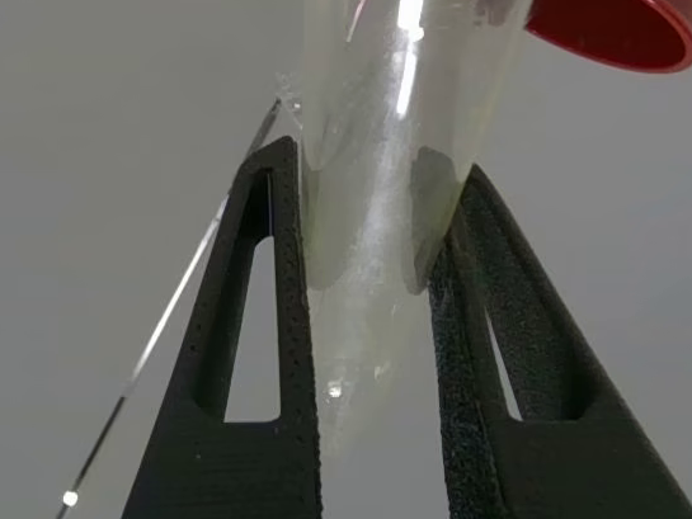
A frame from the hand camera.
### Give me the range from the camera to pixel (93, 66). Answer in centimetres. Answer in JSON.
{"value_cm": 42.1}

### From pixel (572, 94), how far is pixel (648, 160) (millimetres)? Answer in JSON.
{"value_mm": 61}

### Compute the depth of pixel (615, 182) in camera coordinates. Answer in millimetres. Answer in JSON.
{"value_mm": 482}

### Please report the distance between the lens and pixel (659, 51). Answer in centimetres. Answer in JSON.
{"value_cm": 27.4}

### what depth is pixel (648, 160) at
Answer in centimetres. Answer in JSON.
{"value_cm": 48.3}

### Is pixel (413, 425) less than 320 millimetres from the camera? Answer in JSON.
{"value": false}

